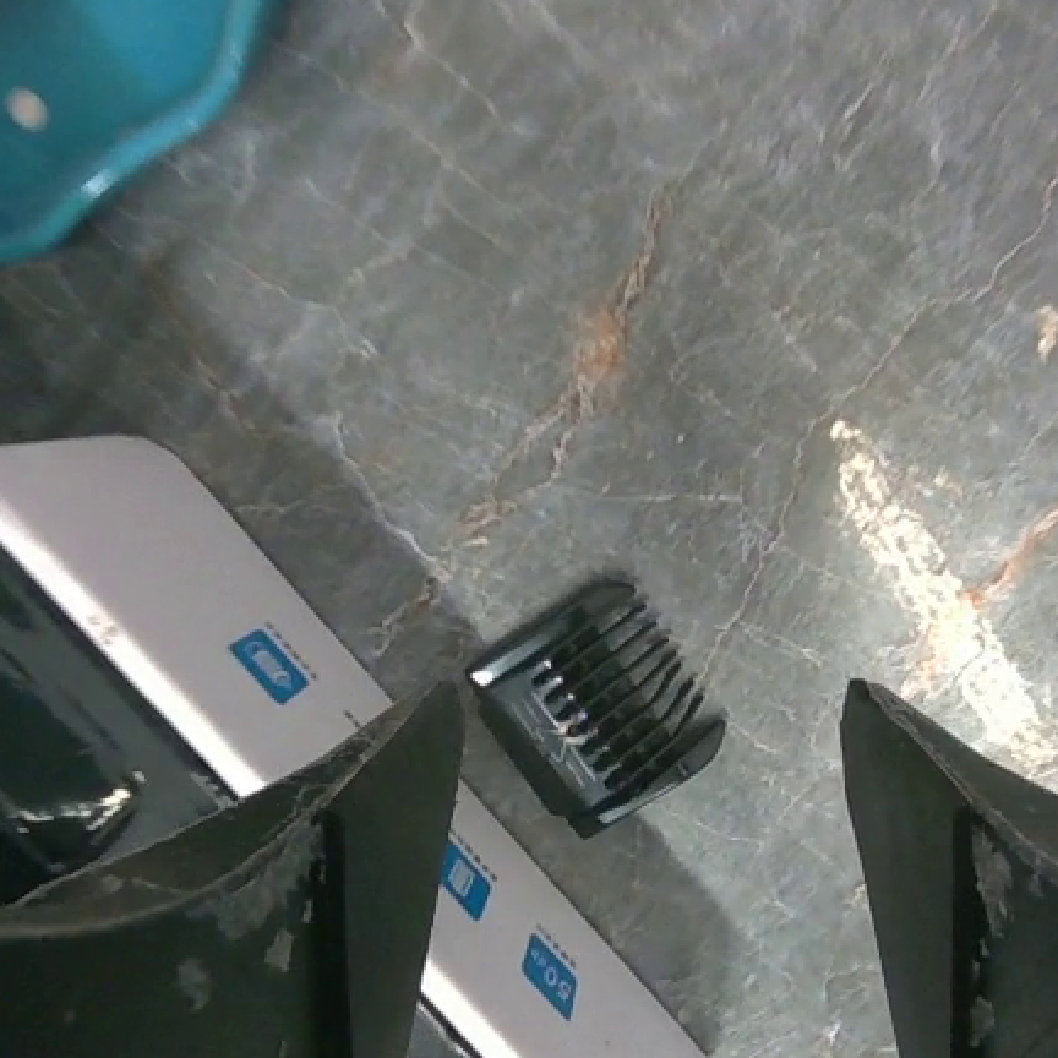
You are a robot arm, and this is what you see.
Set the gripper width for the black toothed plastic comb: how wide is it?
1.7 inches
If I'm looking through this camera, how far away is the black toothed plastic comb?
8.5 inches
